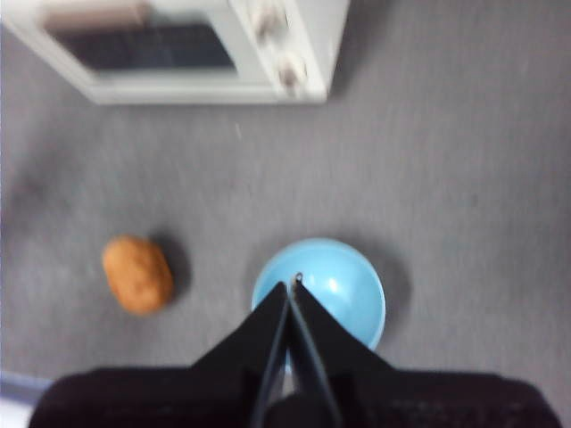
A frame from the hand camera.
**Question:** What would the camera-frame (x right, y up, z backward) coordinates of the lumpy orange-brown potato be, in millimeters, if you shifted the origin to the gripper's fingertips?
**Answer:** -159, -41, -287

